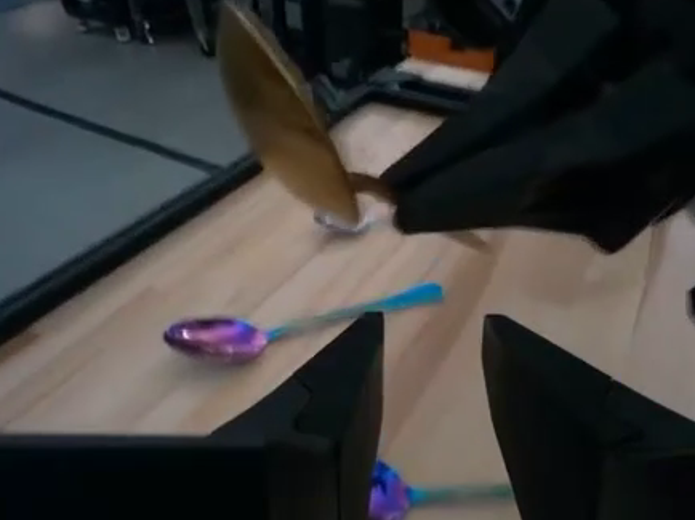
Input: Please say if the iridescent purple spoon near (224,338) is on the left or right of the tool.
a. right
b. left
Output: b. left
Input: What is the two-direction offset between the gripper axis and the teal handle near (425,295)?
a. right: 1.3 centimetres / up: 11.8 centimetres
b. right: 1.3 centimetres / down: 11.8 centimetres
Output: b. right: 1.3 centimetres / down: 11.8 centimetres
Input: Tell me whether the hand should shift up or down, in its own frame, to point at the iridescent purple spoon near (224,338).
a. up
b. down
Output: b. down
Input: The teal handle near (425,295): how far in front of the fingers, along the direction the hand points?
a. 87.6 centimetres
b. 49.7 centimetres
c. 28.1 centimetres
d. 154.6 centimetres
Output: c. 28.1 centimetres
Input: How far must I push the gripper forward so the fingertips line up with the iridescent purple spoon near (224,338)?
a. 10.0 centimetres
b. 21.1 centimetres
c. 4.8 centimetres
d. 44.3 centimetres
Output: b. 21.1 centimetres
